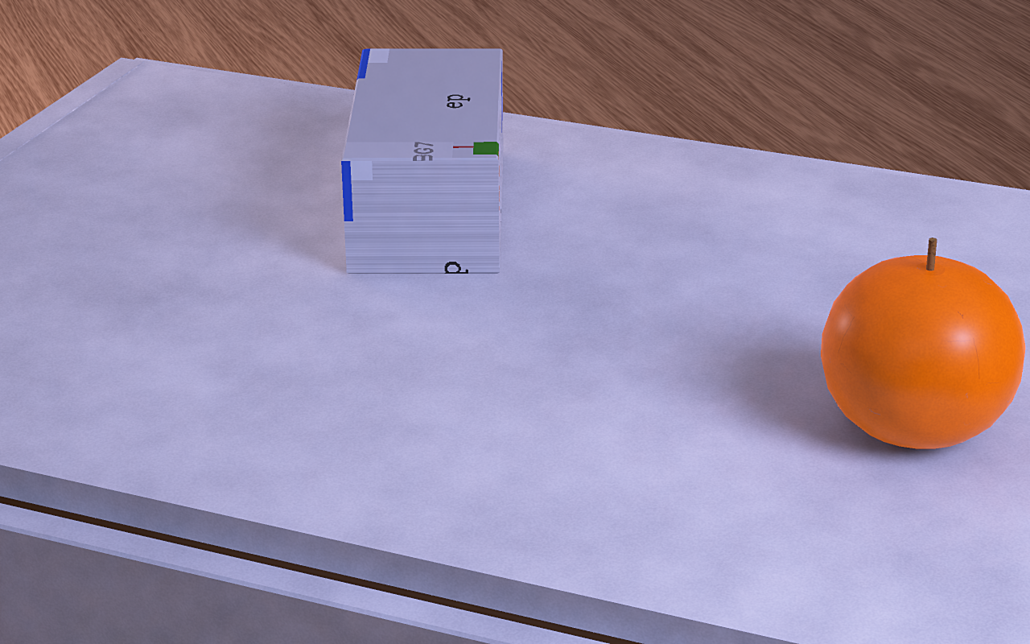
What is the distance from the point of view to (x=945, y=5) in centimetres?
211.2

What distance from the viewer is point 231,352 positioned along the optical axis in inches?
29.00

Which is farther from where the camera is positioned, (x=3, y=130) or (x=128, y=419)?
(x=3, y=130)

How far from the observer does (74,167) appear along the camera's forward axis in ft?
2.86

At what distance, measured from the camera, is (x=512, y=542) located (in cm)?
63.5

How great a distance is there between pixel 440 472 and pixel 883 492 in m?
0.14

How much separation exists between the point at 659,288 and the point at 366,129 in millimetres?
122

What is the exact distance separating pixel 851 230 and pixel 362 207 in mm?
188

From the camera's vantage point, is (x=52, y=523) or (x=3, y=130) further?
(x=3, y=130)

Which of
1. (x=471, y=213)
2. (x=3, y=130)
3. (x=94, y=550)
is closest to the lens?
(x=94, y=550)

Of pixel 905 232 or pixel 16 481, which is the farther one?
pixel 905 232

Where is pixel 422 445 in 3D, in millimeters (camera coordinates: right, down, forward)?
(-29, 39, 683)

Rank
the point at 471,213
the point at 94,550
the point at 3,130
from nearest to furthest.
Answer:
1. the point at 94,550
2. the point at 471,213
3. the point at 3,130

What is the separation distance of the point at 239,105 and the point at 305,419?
26.7cm

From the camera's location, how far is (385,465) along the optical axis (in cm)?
67.3

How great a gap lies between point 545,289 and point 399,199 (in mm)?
62

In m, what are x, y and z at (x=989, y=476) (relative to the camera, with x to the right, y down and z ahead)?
(0.147, 0.048, 0.665)

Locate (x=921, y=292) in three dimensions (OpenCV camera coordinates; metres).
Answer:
(0.123, -0.009, 0.652)

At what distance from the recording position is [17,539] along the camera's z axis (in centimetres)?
66.9

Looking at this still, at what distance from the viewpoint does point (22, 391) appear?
71.4cm

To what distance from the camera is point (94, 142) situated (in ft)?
2.94

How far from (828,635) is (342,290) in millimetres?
255

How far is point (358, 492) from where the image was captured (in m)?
0.66
